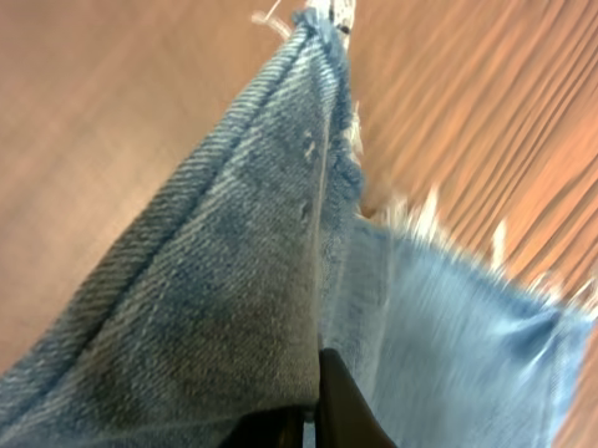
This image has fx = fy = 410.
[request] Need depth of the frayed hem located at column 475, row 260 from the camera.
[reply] 0.210 metres.
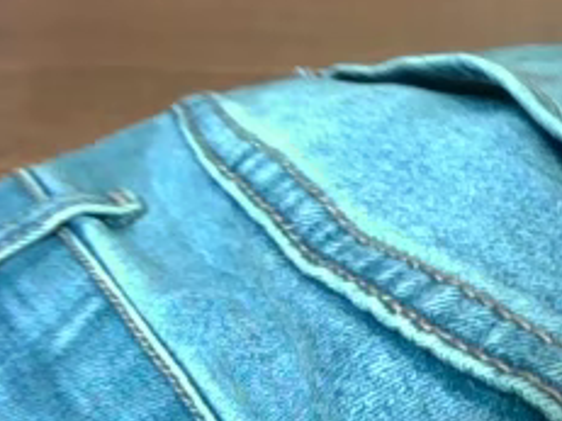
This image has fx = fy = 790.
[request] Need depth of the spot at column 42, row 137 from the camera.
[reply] 0.719 metres.
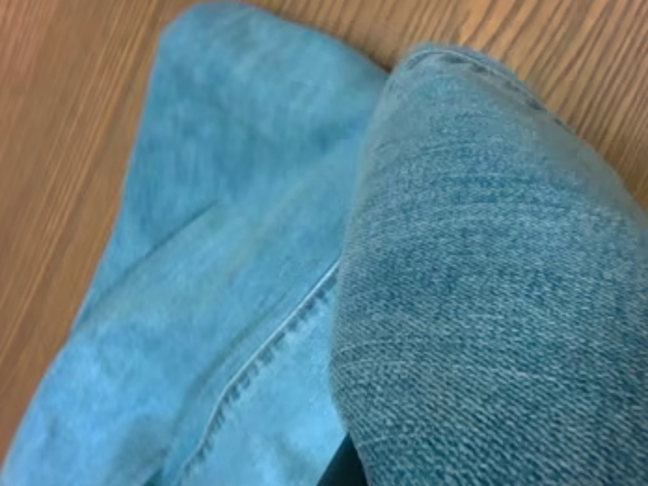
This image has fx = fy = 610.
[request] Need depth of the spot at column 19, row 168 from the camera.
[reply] 0.479 metres.
